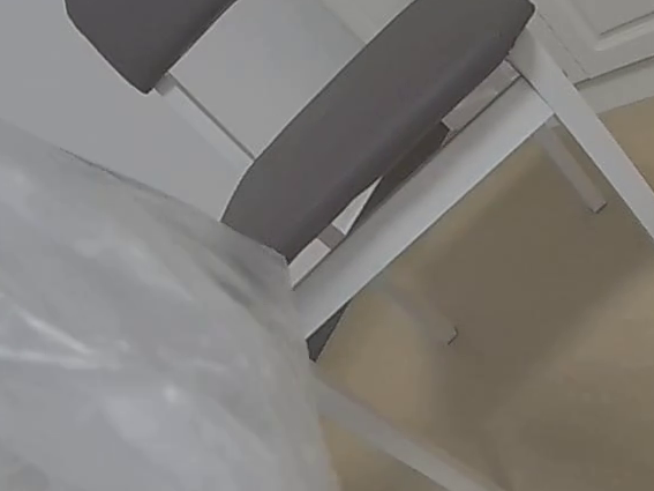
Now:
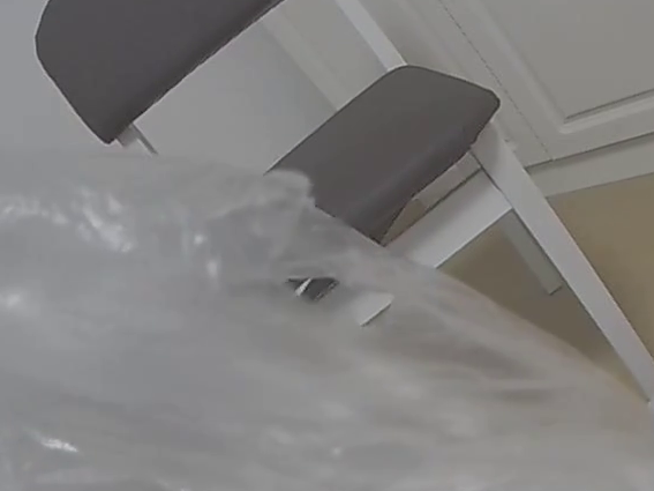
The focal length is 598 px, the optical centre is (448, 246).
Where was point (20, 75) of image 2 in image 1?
[52, 33]
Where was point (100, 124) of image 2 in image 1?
[136, 74]
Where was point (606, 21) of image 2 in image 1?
out of view
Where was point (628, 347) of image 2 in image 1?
out of view
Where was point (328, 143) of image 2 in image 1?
[364, 70]
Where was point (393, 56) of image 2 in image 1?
out of view
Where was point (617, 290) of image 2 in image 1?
out of view
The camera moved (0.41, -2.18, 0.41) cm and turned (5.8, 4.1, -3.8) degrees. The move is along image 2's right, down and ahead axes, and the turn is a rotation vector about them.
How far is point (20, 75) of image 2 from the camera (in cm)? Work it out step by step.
In image 1: (52, 33)
Lens distortion: too large to triangulate
Estimated depth ≈ 98.3 cm
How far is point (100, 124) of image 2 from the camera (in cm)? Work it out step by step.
In image 1: (136, 74)
Lens distortion: too large to triangulate
Estimated depth ≈ 68.6 cm
